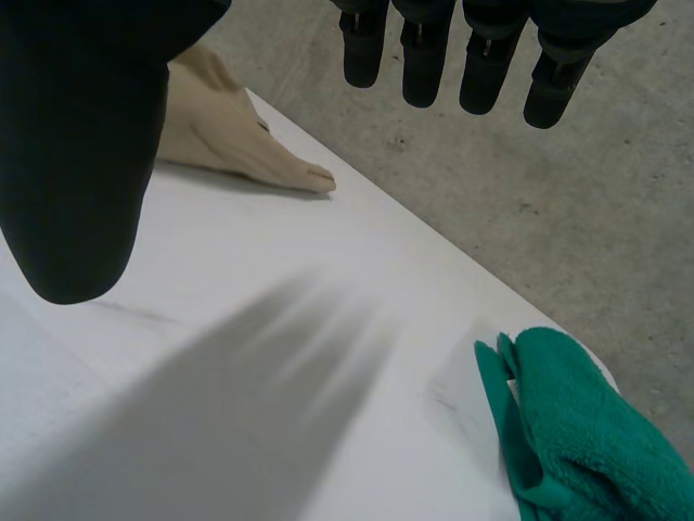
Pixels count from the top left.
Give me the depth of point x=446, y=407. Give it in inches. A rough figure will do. Roughly 12 inches.
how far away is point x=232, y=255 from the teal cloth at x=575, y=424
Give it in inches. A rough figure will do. Approximately 10 inches.
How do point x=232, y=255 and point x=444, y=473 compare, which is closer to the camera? Point x=444, y=473 is closer.
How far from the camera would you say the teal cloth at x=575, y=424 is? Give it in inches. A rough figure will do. Approximately 10 inches.
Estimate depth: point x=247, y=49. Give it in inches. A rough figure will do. Around 27 inches.
